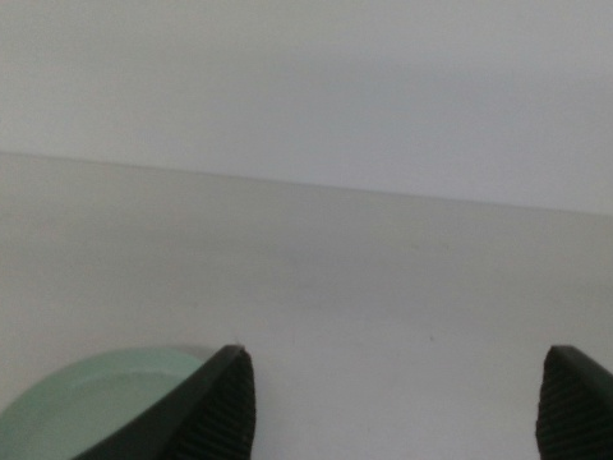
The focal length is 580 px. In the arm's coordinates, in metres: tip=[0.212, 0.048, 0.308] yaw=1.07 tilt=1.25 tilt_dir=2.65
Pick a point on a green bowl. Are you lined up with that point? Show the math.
Green bowl: pixel (91, 403)
Where the gripper would land if lowered straight down: below the picture
Gap right in the picture ≈ -0.231 m
Gap up in the picture ≈ 0.196 m
Picture right, in the arm's axes = (cos(yaw), sin(yaw)) = (cos(1.07), sin(1.07)) = (0.480, 0.877)
Picture up, in the arm's axes = (-sin(yaw), cos(yaw)) = (-0.877, 0.480)
Move = gap right × picture right + gap up × picture up = -0.231 × (0.480, 0.877) + 0.196 × (-0.877, 0.480) = (-0.283, -0.109) m
Goal = tip + move = (0.212, 0.048) + (-0.283, -0.109) = (-0.071, -0.061) m
Distance to move = √((-0.283)² + (-0.109)²) = 0.303 m
Lined up (within 0.02 m)? 0.303 ≥ 0.02, so no
